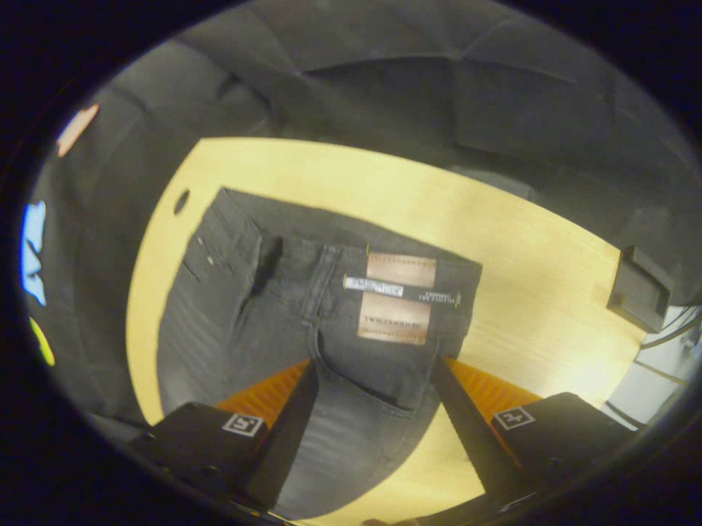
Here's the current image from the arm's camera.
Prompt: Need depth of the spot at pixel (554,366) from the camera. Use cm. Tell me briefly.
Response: About 9.7 centimetres from the camera.

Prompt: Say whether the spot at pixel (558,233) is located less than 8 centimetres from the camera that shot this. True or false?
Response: false

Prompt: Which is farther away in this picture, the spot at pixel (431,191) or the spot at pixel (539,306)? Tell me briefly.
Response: I'd go with the spot at pixel (431,191).

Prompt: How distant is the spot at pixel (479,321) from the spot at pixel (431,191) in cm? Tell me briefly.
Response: 11.0 centimetres

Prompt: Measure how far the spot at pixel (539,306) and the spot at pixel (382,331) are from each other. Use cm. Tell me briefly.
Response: That's roughly 10.7 centimetres.

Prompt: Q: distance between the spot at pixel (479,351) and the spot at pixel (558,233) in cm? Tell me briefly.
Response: It comes to 11.0 centimetres.

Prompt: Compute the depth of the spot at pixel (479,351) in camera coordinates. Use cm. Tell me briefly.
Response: It's roughly 12.3 centimetres from the lens.

